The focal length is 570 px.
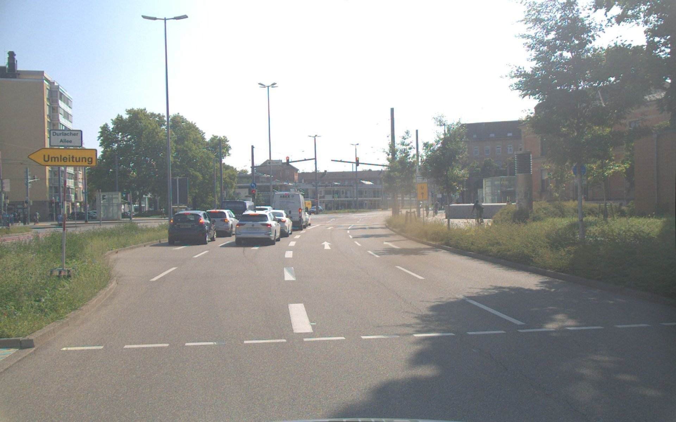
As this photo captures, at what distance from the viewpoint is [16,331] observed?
6.53m

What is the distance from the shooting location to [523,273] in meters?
13.7

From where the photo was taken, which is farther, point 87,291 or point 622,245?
point 622,245

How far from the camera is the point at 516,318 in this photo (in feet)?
26.3

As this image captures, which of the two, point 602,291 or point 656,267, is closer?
point 656,267

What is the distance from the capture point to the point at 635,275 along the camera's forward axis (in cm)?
1030

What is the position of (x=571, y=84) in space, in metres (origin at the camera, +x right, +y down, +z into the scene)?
(5.01, -2.57, 12.48)

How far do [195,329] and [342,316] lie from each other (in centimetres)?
214

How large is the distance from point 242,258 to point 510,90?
9.62m

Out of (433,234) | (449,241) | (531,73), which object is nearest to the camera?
(531,73)

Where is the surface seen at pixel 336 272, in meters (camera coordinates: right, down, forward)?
(-0.19, 1.52, 13.88)

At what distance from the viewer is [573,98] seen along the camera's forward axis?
12.4m

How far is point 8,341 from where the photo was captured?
245 inches

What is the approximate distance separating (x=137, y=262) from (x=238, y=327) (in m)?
10.2

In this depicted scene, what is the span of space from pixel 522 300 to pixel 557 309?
0.98 metres

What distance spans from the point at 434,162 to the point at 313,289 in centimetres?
1396

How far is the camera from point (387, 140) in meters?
48.2

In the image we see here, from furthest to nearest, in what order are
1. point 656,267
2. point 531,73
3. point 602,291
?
point 531,73, point 602,291, point 656,267

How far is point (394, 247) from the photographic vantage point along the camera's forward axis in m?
23.3

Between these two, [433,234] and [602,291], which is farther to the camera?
[433,234]

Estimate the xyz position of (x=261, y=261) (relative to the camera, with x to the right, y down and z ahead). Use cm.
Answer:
(-245, 153, 1703)

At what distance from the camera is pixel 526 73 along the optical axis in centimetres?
1264

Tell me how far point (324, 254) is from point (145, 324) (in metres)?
12.4
